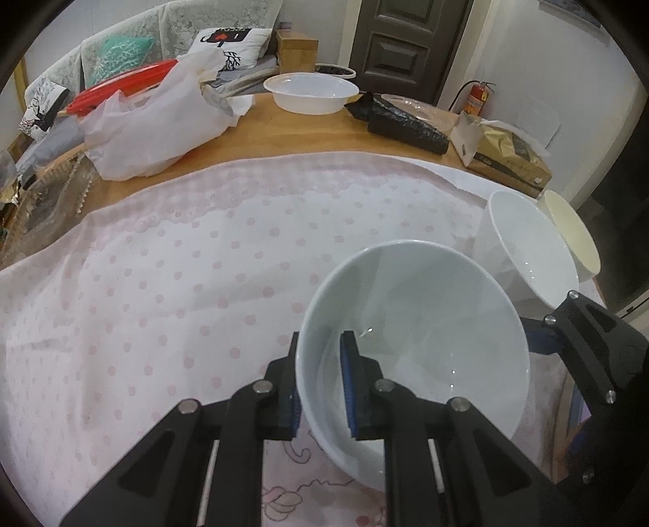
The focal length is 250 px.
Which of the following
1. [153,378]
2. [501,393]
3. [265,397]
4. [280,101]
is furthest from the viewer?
[280,101]

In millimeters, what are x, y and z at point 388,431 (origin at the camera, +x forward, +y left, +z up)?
(64, -20, -48)

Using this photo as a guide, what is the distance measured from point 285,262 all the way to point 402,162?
0.17 m

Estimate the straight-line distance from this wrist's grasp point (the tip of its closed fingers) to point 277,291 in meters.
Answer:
0.05

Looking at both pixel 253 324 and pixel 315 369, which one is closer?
pixel 315 369

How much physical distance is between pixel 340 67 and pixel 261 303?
146.7 centimetres

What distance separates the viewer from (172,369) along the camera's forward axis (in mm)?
125

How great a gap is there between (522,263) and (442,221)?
10.1cm

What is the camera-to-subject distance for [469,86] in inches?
47.79

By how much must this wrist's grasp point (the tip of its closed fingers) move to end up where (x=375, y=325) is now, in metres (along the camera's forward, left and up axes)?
(0.013, -0.031, 0.004)

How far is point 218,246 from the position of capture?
0.17 meters

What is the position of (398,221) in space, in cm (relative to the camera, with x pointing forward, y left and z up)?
(20.7, -6.5, 4.6)

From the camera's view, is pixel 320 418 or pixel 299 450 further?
pixel 299 450

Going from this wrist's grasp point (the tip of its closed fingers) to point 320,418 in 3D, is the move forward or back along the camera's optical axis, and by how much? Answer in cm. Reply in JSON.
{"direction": "back", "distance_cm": 5.1}

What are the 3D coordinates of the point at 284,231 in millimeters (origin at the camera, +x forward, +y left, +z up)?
(186, 30, 33)

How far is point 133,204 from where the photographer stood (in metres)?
0.18

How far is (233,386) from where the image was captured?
0.420 feet

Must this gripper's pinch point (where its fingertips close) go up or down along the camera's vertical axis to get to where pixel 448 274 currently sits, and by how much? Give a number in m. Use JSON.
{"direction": "up", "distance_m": 0.035}

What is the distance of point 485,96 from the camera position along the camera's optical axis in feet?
3.78

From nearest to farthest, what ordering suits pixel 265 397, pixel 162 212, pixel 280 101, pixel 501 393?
1. pixel 265 397
2. pixel 501 393
3. pixel 162 212
4. pixel 280 101

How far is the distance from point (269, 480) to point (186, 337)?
10.1cm

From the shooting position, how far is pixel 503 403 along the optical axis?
0.09 m

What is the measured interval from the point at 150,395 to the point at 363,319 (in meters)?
0.14

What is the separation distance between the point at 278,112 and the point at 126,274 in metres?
0.29

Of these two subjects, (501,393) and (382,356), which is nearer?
(501,393)

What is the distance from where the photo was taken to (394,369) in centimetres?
14.0

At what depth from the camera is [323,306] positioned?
0.337 ft
